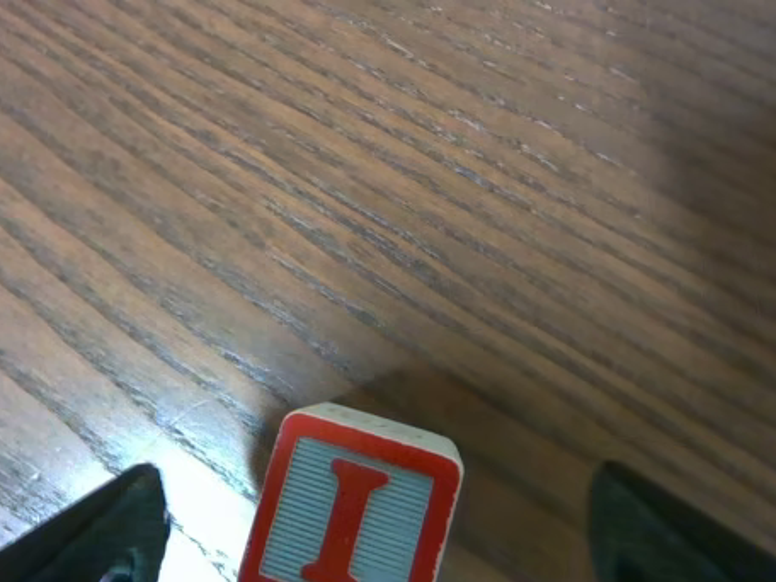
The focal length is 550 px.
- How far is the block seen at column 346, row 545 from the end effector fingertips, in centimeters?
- Approx. 1.1 cm
